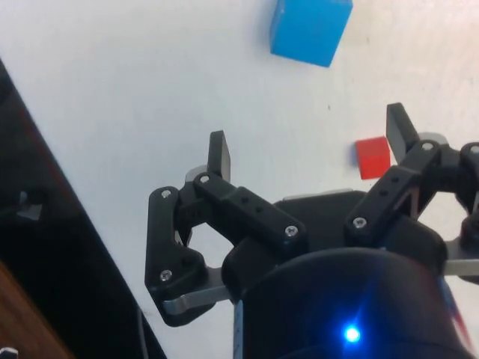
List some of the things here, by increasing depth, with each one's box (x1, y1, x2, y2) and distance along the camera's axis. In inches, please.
1. blue cube: [270, 0, 353, 67]; 13.4 in
2. red cube: [356, 137, 391, 180]; 17.3 in

